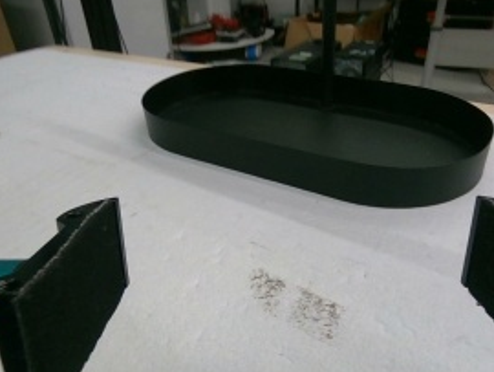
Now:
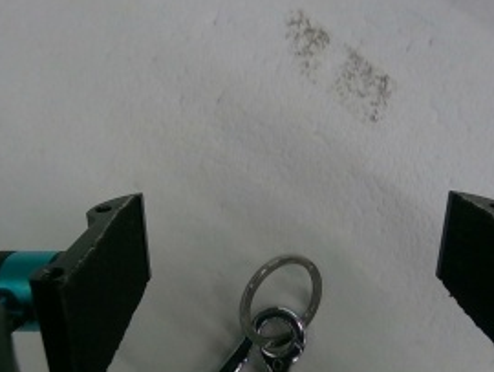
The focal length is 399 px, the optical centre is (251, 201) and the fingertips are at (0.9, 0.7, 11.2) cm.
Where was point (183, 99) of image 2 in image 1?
[170, 342]
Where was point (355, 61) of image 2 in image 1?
[307, 296]
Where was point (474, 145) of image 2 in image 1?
[423, 345]
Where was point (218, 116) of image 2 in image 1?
[198, 350]
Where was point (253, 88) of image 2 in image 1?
[227, 326]
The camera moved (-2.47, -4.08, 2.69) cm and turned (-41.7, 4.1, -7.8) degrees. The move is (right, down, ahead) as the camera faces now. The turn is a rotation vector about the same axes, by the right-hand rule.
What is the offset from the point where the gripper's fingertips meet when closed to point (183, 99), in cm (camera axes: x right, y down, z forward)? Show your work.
Match in image 1: (170, 342)
Lens distortion: small
Corrected for the turn = (170, 342) rotated by (41.7, -4.1, 7.8) degrees = (138, 23)
Shift in y = 23 − 99 = -76 px
Pixels from centre = 23 − 201 = -178 px
Depth = (focal length × move down − pixels from centre × move ahead) / shift = (399 × (-4.08) − (-178) × 2.69) / (-76) = (-1627.92 − (-478.82)) / (-76) = -1149.1 / (-76) = 15.1 cm
Right of the camera = (x − centre x) × depth / focal length = (183 − 251) × 15.1 / 399 = -2.6 cm
Down from the camera = (y − centre y) × depth / focal length = (99 − 201) × 15.1 / 399 = -3.9 cm
Offset = (right, down, depth) − fingertips = (-2.6, -3.9, 15.1) − (0.9, 0.7, 11.2) = (-3.5, -4.6, 3.9) cm
Would closing now pinch that exact spot? no
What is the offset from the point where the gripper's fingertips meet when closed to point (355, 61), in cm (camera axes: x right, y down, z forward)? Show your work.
Match in image 1: (307, 296)
Lens distortion: small
Corrected for the turn = (307, 296) rotated by (41.7, -4.1, 7.8) degrees = (288, -7)
Shift in y = -7 − 61 = -68 px
Pixels from centre = -7 − 201 = -208 px
Depth = (focal length × move down − pixels from centre × move ahead) / shift = (399 × (-4.08) − (-208) × 2.69) / (-68) = (-1627.92 − (-559.52)) / (-68) = -1068.4 / (-68) = 15.7 cm
Right of the camera = (x − centre x) × depth / focal length = (355 − 251) × 15.7 / 399 = 4.1 cm
Down from the camera = (y − centre y) × depth / focal length = (61 − 201) × 15.7 / 399 = -5.5 cm
Offset = (right, down, depth) − fingertips = (4.1, -5.5, 15.7) − (0.9, 0.7, 11.2) = (3.2, -6.2, 4.5) cm
Would closing now pinch that exact spot? no
